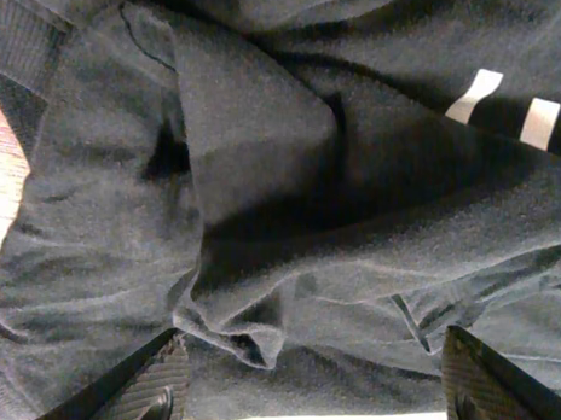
Work out whether pixel (150, 240) or pixel (284, 388) is the more distant one. Return JSON.
=> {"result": "pixel (284, 388)"}
Work out whether pixel (92, 178) or pixel (107, 336) is the more distant one. Return JSON.
=> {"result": "pixel (107, 336)"}
Work out whether pixel (51, 233) or pixel (33, 12) is the more distant one. Return JSON.
=> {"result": "pixel (51, 233)"}
Estimate depth: pixel (452, 100). I need it in centimetres. No need to be exact. Return JSON.
=> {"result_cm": 13}
What's the distance between pixel (51, 233) and pixel (33, 12) (centimetres)? No need to be exact. Return JSON.
=> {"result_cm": 7}
